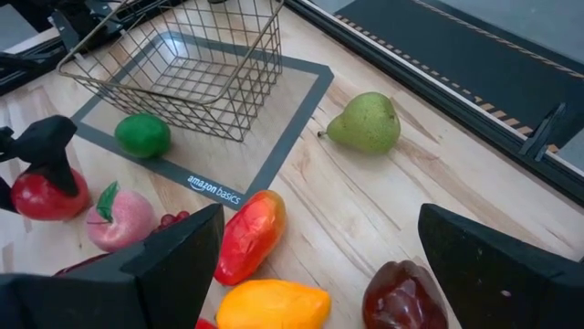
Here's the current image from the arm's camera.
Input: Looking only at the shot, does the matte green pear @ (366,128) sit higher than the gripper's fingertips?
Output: Yes.
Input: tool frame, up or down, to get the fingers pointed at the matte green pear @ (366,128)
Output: Down.
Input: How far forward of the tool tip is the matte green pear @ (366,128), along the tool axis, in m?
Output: About 0.265 m.
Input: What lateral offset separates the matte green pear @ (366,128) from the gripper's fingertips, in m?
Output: 0.076 m right.
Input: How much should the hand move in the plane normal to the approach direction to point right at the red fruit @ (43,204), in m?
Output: 0.328 m left and 0.119 m down.
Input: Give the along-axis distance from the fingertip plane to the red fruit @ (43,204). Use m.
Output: About 0.234 m.
